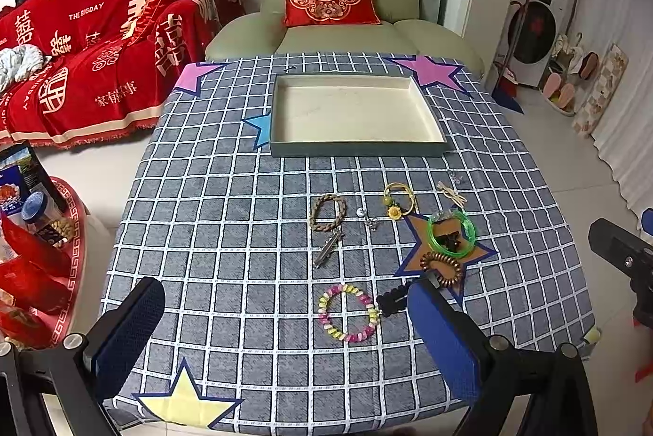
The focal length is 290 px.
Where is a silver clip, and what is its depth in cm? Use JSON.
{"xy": [318, 260], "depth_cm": 34.4}
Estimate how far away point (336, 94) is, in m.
0.546
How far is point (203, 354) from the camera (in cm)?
28.8
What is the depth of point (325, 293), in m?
0.324
